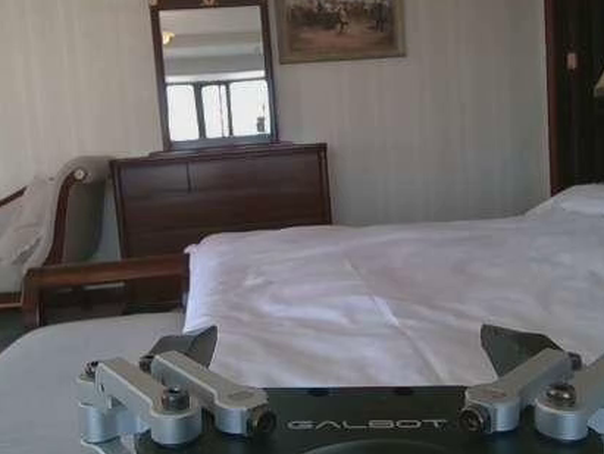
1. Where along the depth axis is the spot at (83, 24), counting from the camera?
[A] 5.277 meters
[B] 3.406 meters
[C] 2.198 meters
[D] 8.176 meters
[B]
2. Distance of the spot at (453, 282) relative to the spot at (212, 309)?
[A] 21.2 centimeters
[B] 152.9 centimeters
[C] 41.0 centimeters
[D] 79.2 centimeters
[C]
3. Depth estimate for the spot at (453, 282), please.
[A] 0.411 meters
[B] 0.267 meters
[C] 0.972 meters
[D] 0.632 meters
[C]
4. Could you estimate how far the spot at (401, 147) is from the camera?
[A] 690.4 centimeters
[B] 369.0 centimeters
[B]
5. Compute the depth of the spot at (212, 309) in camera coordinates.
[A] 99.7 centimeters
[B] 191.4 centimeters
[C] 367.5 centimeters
[A]
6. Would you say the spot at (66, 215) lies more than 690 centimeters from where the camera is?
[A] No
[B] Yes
[A]
